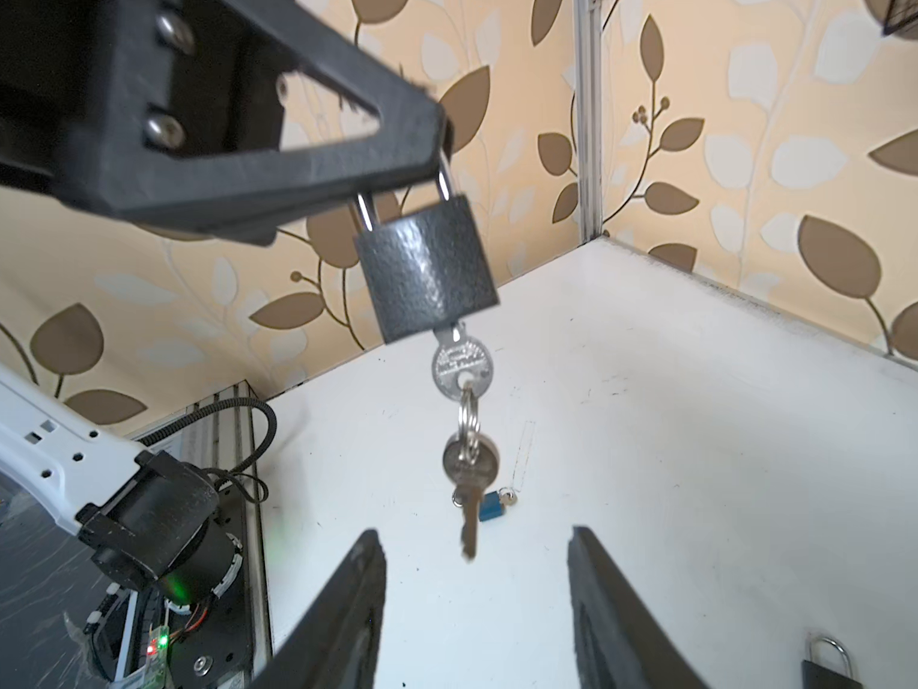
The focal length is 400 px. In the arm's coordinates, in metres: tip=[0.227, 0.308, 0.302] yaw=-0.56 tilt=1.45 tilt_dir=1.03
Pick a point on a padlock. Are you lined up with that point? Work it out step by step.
Padlock: at (420, 255)
Where the gripper would land if it went straight down: below the picture
Error right in the picture ~ -0.004 m
Error up in the picture ~ 0.041 m
Picture right, in the arm's axes = (cos(yaw), sin(yaw)) = (cos(-0.56), sin(-0.56)) = (0.847, -0.531)
Picture up, in the arm's axes = (-sin(yaw), cos(yaw)) = (0.531, 0.847)
Move = error right * picture right + error up * picture up = -0.004 * (0.847, -0.531) + 0.041 * (0.531, 0.847) = (0.018, 0.037) m
Target = tip + move = (0.227, 0.308) + (0.018, 0.037) = (0.245, 0.345) m
Distance to move = sqrt(0.018**2 + 0.037**2) = 0.041 m
Lined up (within 0.02 m)? 0.041 >= 0.02, so no
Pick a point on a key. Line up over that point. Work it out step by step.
Key: at (468, 363)
Where the gripper would land if it went straight down: below the picture
Error right in the picture ~ 0.002 m
Error up in the picture ~ 0.038 m
Picture right, in the arm's axes = (cos(yaw), sin(yaw)) = (cos(-0.56), sin(-0.56)) = (0.847, -0.531)
Picture up, in the arm's axes = (-sin(yaw), cos(yaw)) = (0.531, 0.847)
Move = error right * picture right + error up * picture up = 0.002 * (0.847, -0.531) + 0.038 * (0.531, 0.847) = (0.022, 0.031) m
Target = tip + move = (0.227, 0.308) + (0.022, 0.031) = (0.249, 0.339) m
Distance to move = sqrt(0.022**2 + 0.031**2) = 0.038 m
Lined up before the move (within 0.02 m)? 0.038 >= 0.02, so no
